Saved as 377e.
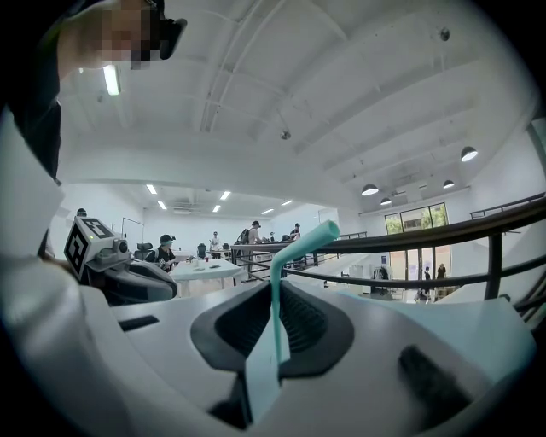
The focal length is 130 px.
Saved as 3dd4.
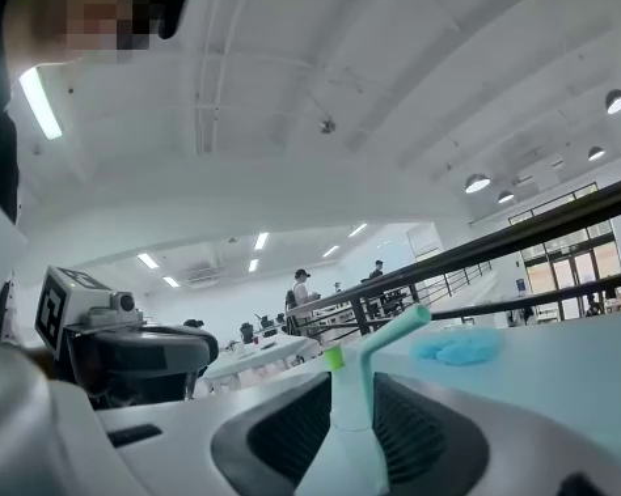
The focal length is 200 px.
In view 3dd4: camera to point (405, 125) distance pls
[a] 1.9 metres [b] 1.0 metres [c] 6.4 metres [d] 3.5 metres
d
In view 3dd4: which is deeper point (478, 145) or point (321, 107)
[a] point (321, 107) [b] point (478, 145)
b
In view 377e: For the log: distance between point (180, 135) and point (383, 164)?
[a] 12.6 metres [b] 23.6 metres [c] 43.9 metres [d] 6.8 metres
d
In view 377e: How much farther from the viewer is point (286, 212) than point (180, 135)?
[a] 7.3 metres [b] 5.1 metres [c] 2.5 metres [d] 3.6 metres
d
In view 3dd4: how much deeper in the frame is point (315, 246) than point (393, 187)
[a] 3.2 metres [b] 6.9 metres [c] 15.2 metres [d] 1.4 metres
d
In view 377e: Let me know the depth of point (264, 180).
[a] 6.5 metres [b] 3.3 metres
b
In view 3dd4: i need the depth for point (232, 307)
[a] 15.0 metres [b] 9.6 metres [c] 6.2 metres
c
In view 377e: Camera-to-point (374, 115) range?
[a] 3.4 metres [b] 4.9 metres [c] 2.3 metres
c
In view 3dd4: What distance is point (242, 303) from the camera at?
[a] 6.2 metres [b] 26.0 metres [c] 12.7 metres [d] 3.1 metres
a
